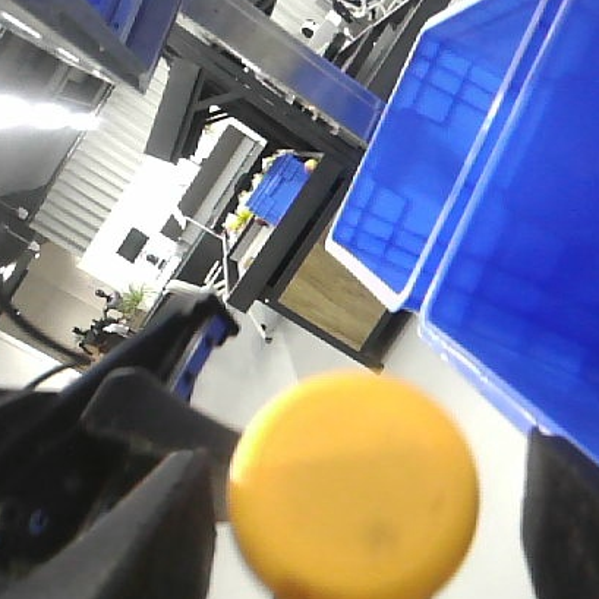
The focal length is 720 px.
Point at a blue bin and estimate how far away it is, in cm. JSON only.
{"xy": [593, 352], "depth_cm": 55.7}
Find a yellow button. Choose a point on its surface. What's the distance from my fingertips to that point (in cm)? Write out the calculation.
Where the fingertips would meet: at (366, 494), depth ≈ 11.7 cm
Yellow button: at (355, 482), depth ≈ 10.6 cm
Ahead = object depth - fingertip depth = 10.6 - 11.7 = -1.1 cm
Right of the fingertips ≈ -0.2 cm
Down from the fingertips ≈ -0.5 cm
Distance = √(ahead² + right² + down²) = √((-1.1)² + (-0.2)² + (-0.5)²) = 1.2 cm
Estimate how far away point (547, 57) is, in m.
0.51
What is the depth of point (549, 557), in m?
0.11
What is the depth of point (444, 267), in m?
0.52
